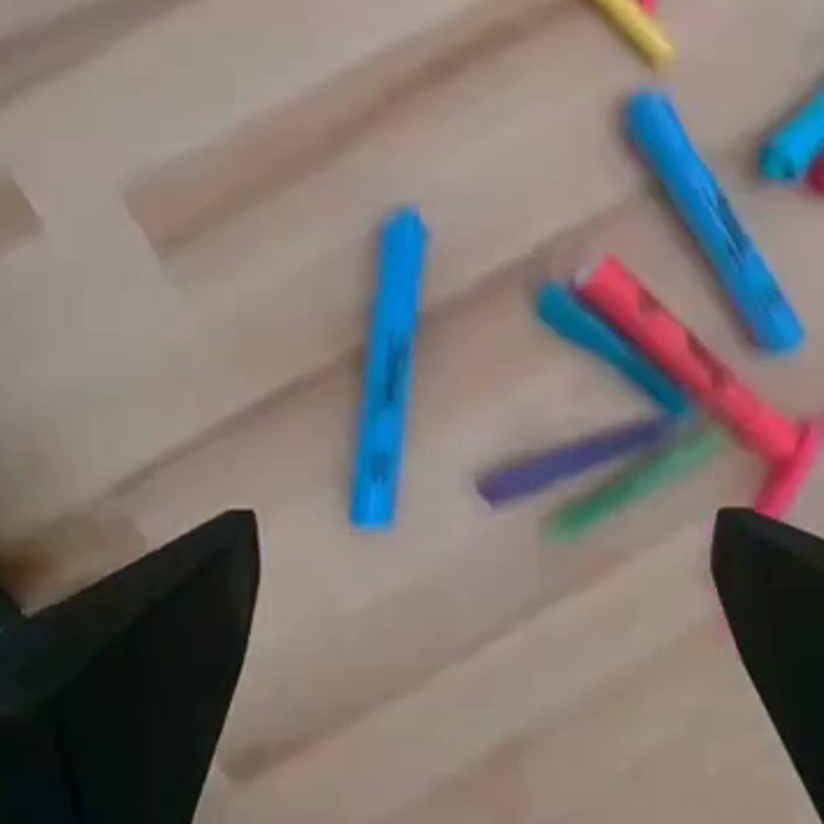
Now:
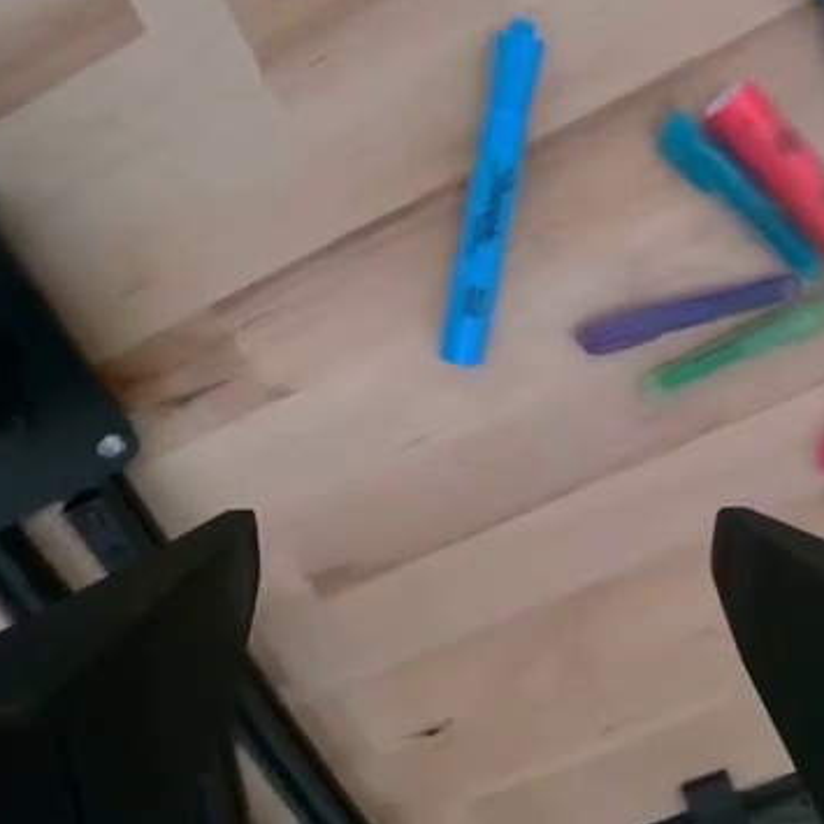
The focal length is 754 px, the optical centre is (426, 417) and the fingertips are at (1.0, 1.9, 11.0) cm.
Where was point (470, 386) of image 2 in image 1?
[381, 546]
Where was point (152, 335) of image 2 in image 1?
[46, 522]
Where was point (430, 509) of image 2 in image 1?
[350, 675]
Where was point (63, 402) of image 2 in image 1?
out of view
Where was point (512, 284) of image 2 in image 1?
[413, 445]
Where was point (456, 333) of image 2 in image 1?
[364, 495]
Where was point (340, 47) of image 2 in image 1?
[234, 238]
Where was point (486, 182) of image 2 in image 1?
[382, 353]
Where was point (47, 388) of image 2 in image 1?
out of view
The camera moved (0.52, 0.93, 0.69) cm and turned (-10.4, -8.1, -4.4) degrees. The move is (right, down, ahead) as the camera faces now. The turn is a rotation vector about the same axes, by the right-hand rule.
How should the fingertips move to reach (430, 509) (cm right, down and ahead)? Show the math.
Match in image 1: (350, 675)
Lens distortion: small, but there's too little parallax to triangulate reliably
Depth ~ 32.5 cm
Right of the camera = (x - centre x) * depth / focal length = (430 - 426) * 32.5 / 754 = 0.2 cm
Down from the camera = (y - centre y) * depth / focal length = (509 - 417) * 32.5 / 754 = 4.0 cm
From the fingertips = (right, down, depth) - fingertips = (0.2, 4.0, 32.5) - (1.0, 1.9, 11.0) = (-0.8, 2.1, 21.5) cm
Is that point where the fingertips would close? no
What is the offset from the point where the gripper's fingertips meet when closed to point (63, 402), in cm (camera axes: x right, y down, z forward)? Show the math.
Match in image 1: out of view, so can't triangulate
Depth ~ 28.2 cm
Right of the camera = (x - centre x) * depth / focal length = (63 - 426) * 28.2 / 754 = -13.6 cm
Down from the camera = (y - centre y) * depth / focal length = (402 - 417) * 28.2 / 754 = -0.6 cm
From the fingertips = (right, down, depth) - fingertips = (-13.6, -0.6, 28.2) - (1.0, 1.9, 11.0) = (-14.6, -2.5, 17.2) cm
Is that point where the fingertips would close? no
